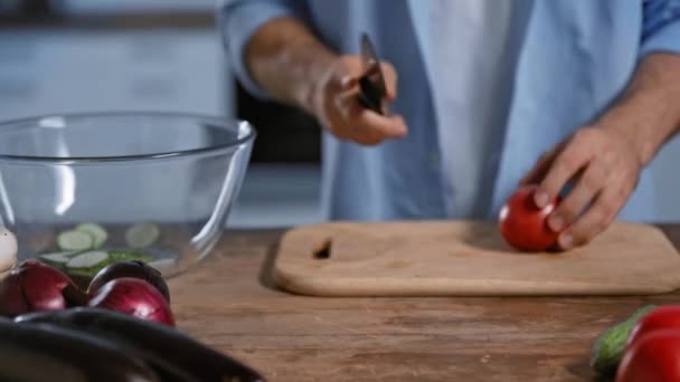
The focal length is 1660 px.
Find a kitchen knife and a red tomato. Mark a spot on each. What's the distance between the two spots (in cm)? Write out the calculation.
Kitchen knife: at (371, 78), depth ~ 183.5 cm
Red tomato: at (527, 221), depth ~ 177.1 cm
Gap across the image ~ 22.8 cm
Depth gap = 183.5 - 177.1 = 6.4 cm
Distance = sqrt(gap across the image**2 + depth gap**2) = sqrt(22.8**2 + 6.4**2) = 23.7 cm
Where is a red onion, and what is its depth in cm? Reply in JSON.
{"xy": [133, 299], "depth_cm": 144.8}
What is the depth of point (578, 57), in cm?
201.8
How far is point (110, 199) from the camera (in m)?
1.727
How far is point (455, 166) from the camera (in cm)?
207.9
